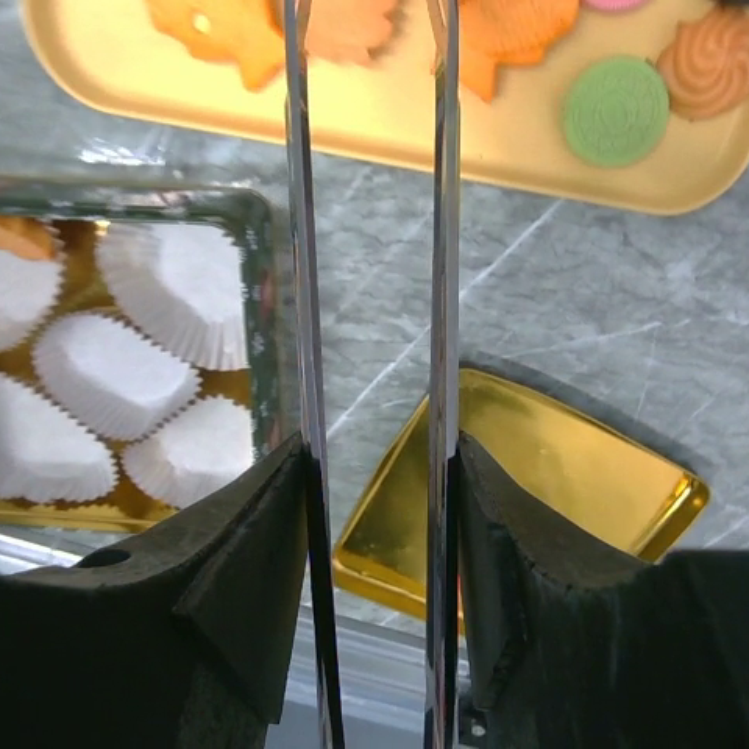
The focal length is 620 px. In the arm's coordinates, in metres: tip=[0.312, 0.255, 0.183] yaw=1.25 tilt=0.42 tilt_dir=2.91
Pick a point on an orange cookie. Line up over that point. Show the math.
Orange cookie: pixel (712, 66)
Going straight down, the gripper lands at: (409, 255)
Offset right in the picture ≈ 0.122 m
Offset up in the picture ≈ 0.084 m
Picture right, in the arm's axes = (cos(yaw), sin(yaw)) = (cos(1.25), sin(1.25)) = (0.315, 0.949)
Picture up, in the arm's axes = (-sin(yaw), cos(yaw)) = (-0.949, 0.315)
Move = offset right × picture right + offset up × picture up = 0.122 × (0.315, 0.949) + 0.084 × (-0.949, 0.315) = (-0.041, 0.142) m
Goal = tip + move = (0.312, 0.255) + (-0.041, 0.142) = (0.271, 0.397) m
Distance to move = √((-0.041)² + 0.142²) = 0.148 m
Lined up before the move (within 0.02 m)? 0.148 ≥ 0.02, so no
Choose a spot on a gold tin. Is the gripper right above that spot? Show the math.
Gold tin: pixel (629, 495)
Going straight down, the gripper lands at: (409, 255)
Offset right in the picture ≈ 0.132 m
Offset up in the picture ≈ -0.146 m
Picture right, in the arm's axes = (cos(yaw), sin(yaw)) = (cos(1.25), sin(1.25)) = (0.315, 0.949)
Picture up, in the arm's axes = (-sin(yaw), cos(yaw)) = (-0.949, 0.315)
Move = offset right × picture right + offset up × picture up = 0.132 × (0.315, 0.949) + (-0.146) × (-0.949, 0.315) = (0.180, 0.079) m
Goal = tip + move = (0.312, 0.255) + (0.180, 0.079) = (0.492, 0.334) m
Distance to move = √(0.180² + 0.079²) = 0.197 m
Lined up (within 0.02 m)? 0.197 ≥ 0.02, so no
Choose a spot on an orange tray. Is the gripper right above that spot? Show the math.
Orange tray: pixel (102, 50)
Going straight down, the gripper lands at: (409, 255)
Offset right in the picture ≈ -0.131 m
Offset up in the picture ≈ 0.090 m
Picture right, in the arm's axes = (cos(yaw), sin(yaw)) = (cos(1.25), sin(1.25)) = (0.315, 0.949)
Picture up, in the arm's axes = (-sin(yaw), cos(yaw)) = (-0.949, 0.315)
Move = offset right × picture right + offset up × picture up = -0.131 × (0.315, 0.949) + 0.090 × (-0.949, 0.315) = (-0.127, -0.096) m
Goal = tip + move = (0.312, 0.255) + (-0.127, -0.096) = (0.185, 0.159) m
Distance to move = √((-0.127)² + (-0.096)²) = 0.159 m
Lined up (within 0.02 m)? 0.159 ≥ 0.02, so no
